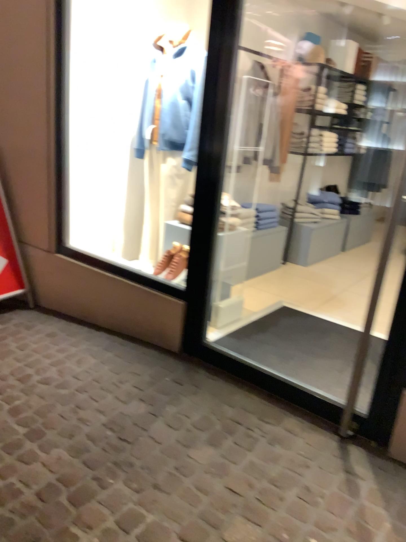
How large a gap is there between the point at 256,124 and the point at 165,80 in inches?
36.9

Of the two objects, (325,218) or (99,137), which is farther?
(325,218)

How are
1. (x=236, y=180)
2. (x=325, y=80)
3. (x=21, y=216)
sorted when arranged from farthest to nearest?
1. (x=325, y=80)
2. (x=236, y=180)
3. (x=21, y=216)

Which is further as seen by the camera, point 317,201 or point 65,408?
point 317,201

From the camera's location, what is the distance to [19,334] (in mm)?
2887

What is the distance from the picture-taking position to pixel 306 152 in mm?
4094

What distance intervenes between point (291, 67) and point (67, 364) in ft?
9.66

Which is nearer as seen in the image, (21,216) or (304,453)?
(304,453)

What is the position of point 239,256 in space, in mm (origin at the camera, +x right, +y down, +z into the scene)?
(243, -59, 2990)

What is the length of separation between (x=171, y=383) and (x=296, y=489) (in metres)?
0.83

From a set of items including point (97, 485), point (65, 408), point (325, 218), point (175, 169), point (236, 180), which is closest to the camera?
point (97, 485)

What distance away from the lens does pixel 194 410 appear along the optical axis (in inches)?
83.7

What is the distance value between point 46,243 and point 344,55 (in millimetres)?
3117

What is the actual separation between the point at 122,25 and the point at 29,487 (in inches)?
107

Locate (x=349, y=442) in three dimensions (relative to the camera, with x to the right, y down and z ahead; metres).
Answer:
(0.64, 0.78, 1.98)

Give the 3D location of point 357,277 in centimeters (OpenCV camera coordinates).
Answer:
(148, 12, 431)

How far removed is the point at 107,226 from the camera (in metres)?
3.34

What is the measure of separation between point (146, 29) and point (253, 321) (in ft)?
7.14

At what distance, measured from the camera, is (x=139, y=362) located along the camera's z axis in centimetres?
253

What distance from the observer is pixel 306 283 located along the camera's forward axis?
4.03m

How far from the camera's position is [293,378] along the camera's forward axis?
2.41m

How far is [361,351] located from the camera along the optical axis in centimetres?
226

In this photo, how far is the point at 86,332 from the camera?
292 cm
